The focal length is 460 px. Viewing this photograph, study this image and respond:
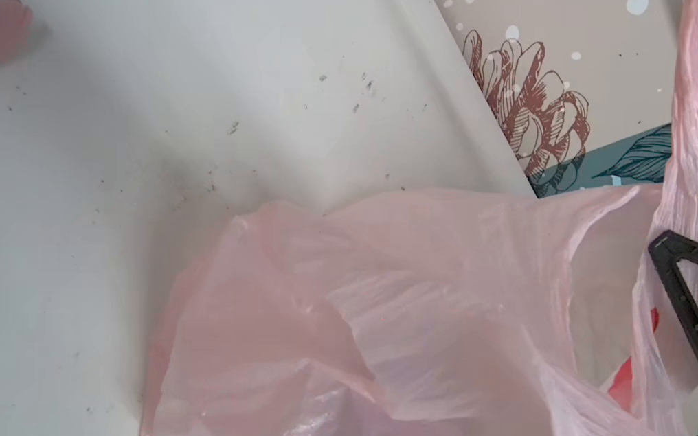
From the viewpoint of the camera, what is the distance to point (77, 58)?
0.840ft

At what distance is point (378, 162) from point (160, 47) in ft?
0.649

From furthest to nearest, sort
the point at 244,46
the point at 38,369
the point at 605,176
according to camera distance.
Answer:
the point at 605,176 > the point at 244,46 > the point at 38,369

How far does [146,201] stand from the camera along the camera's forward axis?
26.4 centimetres

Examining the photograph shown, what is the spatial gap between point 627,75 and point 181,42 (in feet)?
1.706

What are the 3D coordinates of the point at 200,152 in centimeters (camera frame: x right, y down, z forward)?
(-9.0, -3.8, 29.5)

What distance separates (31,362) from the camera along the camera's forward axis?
21.4 cm

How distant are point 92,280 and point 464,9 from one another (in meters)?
0.523

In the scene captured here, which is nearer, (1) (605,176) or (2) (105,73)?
(2) (105,73)

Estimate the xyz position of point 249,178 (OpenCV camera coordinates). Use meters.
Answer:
(-0.065, -0.025, 0.316)

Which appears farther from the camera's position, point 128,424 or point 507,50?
point 507,50

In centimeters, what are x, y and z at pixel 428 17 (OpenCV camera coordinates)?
(9.9, -22.9, 55.4)

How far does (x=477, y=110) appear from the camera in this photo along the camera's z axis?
1.952 feet

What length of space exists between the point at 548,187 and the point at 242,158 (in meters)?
0.519

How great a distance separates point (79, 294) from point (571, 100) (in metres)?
0.587

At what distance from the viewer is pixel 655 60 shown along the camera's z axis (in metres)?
0.524

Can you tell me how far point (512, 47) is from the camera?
0.584 metres

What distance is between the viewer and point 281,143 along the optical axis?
0.343 metres

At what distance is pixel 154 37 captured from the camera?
0.290 meters

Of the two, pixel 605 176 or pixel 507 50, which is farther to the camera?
pixel 605 176

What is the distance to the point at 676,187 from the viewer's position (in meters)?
0.252

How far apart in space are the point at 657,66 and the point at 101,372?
62.2 cm

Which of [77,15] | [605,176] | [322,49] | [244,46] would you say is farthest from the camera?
[605,176]
